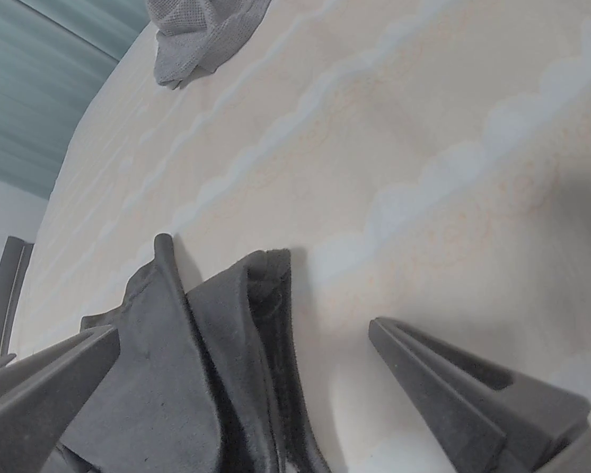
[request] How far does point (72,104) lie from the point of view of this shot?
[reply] 123.3 cm
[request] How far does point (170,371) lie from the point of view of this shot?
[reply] 12.4 cm
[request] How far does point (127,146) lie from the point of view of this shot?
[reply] 30.2 cm
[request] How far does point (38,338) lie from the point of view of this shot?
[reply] 34.1 cm
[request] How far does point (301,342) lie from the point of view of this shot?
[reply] 10.5 cm
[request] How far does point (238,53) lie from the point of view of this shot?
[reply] 20.4 cm
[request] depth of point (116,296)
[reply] 19.7 cm
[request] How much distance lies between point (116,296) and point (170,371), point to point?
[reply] 11.4 cm
